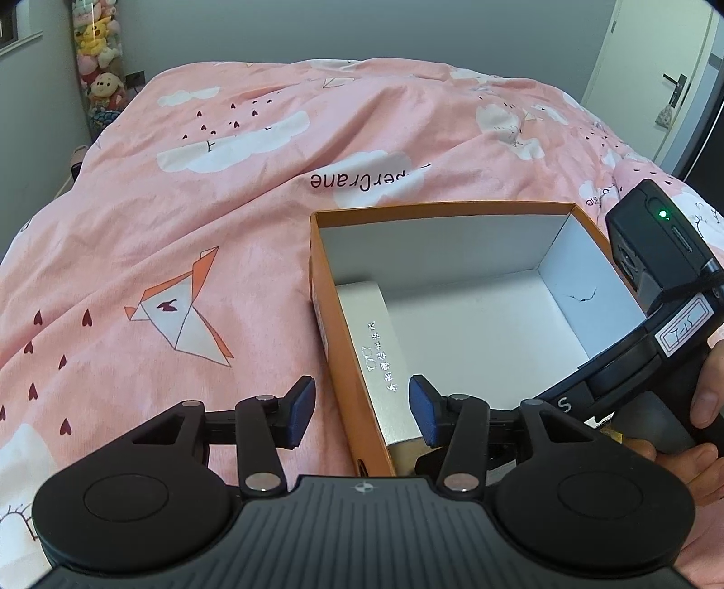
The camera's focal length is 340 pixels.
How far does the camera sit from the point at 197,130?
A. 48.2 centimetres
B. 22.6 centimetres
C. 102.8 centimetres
A. 48.2 centimetres
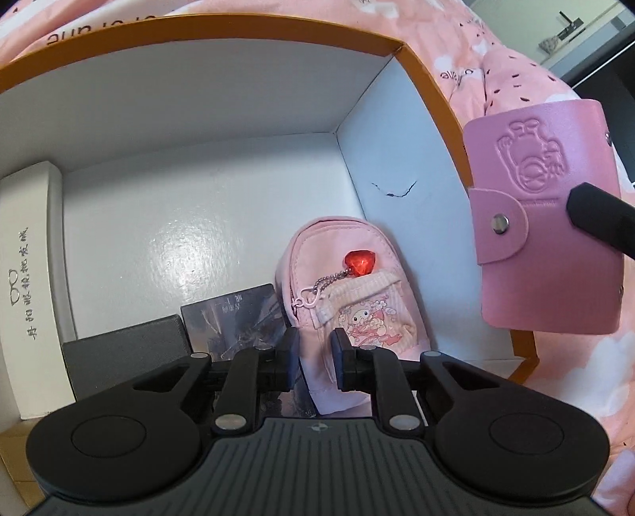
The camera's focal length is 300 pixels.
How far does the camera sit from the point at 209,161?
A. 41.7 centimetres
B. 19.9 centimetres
B. 19.9 centimetres
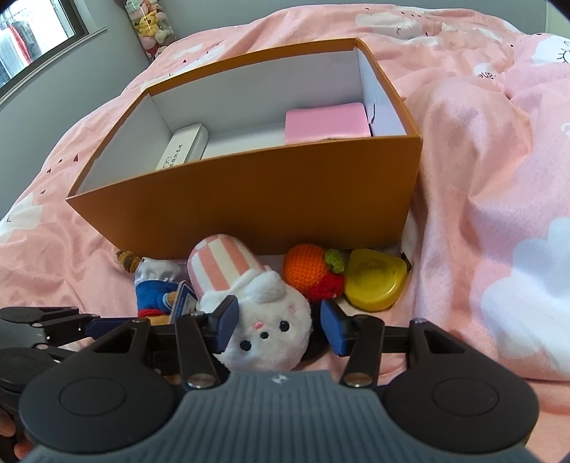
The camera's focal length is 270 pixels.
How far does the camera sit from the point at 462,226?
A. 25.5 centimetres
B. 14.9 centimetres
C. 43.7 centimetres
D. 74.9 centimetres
B. 14.9 centimetres
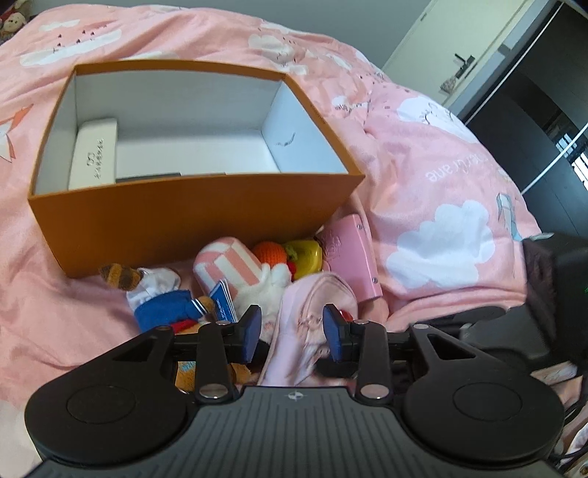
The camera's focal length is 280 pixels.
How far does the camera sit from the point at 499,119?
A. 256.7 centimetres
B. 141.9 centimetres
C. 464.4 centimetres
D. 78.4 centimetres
B. 141.9 centimetres
